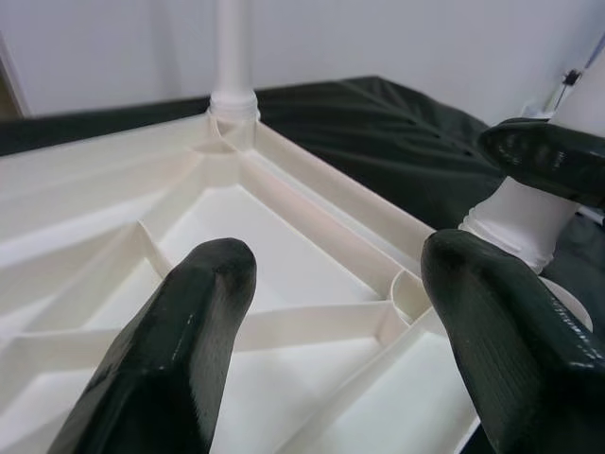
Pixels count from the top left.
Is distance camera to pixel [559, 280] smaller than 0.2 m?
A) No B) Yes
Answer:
A
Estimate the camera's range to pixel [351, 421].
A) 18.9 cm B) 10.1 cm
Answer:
A
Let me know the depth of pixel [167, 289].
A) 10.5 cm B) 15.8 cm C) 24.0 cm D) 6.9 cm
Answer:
D
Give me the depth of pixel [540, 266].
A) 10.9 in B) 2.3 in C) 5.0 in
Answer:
A
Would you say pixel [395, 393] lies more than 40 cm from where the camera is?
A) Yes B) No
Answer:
B
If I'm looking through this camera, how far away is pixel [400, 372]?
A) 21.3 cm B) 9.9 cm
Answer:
A
